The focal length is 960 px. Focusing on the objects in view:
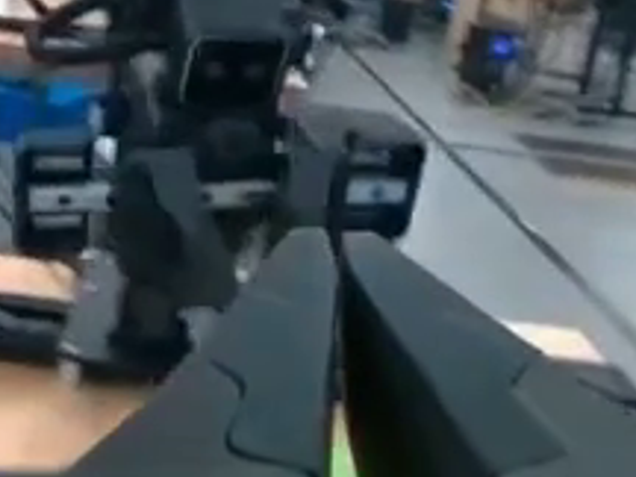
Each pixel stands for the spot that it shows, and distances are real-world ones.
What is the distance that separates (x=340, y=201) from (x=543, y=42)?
5.23 meters

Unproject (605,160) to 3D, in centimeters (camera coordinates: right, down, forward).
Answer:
(148.6, -42.0, 511.8)

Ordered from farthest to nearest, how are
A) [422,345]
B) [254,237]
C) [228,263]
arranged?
[254,237] → [228,263] → [422,345]

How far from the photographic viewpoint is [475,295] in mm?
3129

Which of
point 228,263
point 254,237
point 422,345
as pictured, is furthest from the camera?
point 254,237

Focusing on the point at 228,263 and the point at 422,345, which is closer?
the point at 422,345

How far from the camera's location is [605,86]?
5.43 meters

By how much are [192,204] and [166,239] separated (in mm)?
20

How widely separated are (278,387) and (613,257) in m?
3.83

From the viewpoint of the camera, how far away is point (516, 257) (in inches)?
139.06

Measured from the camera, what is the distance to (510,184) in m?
4.42

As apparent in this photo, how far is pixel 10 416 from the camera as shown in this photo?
0.62 metres

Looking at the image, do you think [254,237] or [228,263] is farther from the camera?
[254,237]

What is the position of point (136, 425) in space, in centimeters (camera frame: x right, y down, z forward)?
(-1.2, 1.3, 6.6)

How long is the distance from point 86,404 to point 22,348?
0.07m

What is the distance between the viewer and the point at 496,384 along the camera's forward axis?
0.07 m

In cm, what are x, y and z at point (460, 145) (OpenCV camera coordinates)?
(71.0, -47.8, 489.5)

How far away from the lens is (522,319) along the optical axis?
9.915 ft

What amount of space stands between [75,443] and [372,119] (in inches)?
11.84

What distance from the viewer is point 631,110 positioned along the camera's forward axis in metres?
5.41

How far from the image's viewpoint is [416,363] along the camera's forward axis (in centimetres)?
7.9

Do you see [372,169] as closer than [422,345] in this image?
No

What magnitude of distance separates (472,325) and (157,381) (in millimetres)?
622
